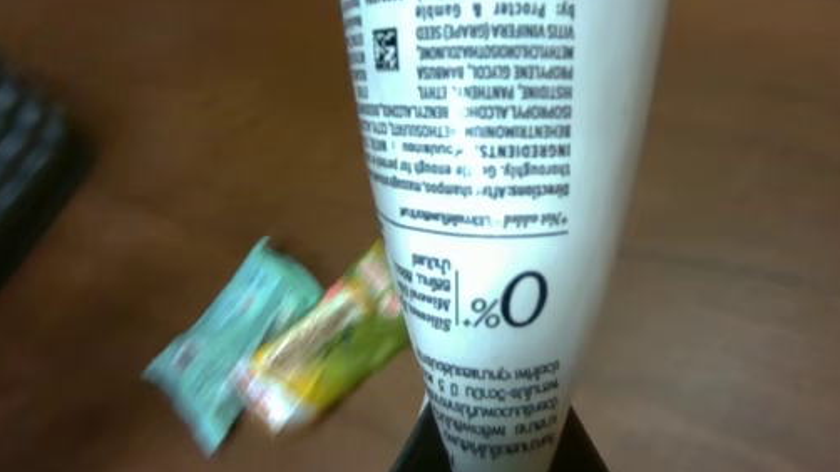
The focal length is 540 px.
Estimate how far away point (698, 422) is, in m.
0.335
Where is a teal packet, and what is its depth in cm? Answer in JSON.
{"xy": [271, 293], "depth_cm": 38.8}
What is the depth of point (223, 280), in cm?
43.3
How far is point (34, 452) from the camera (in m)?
0.399
